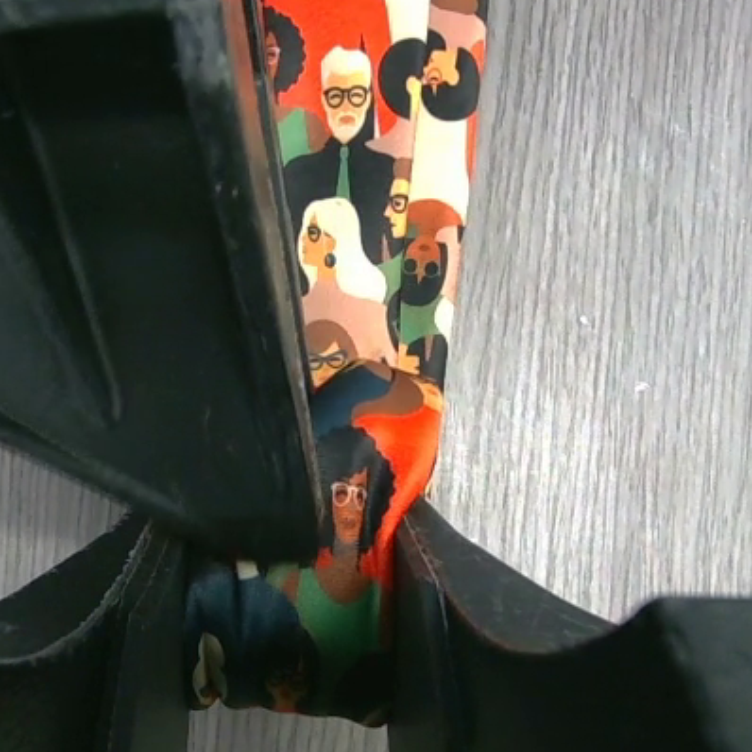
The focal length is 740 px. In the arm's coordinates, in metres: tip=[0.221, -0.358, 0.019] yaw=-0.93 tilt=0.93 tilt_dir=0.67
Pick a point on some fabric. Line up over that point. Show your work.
Fabric: pixel (375, 31)
Where the gripper would land: (289, 487)
Offset right in the image ≈ 0.015 m
Offset up in the image ≈ 0.079 m
Image right, in the arm's axes = (cos(yaw), sin(yaw)) = (cos(-0.93), sin(-0.93)) = (0.598, -0.802)
Image up, in the arm's axes = (-sin(yaw), cos(yaw)) = (0.802, 0.598)
Move = offset right * image right + offset up * image up = 0.015 * (0.598, -0.802) + 0.079 * (0.802, 0.598) = (0.072, 0.035) m
Goal = tip + move = (0.221, -0.358) + (0.072, 0.035) = (0.293, -0.323) m
Distance to move = sqrt(0.072^2 + 0.035^2) = 0.080 m
Lined up already (within 0.02 m)? 0.080 >= 0.02, so no
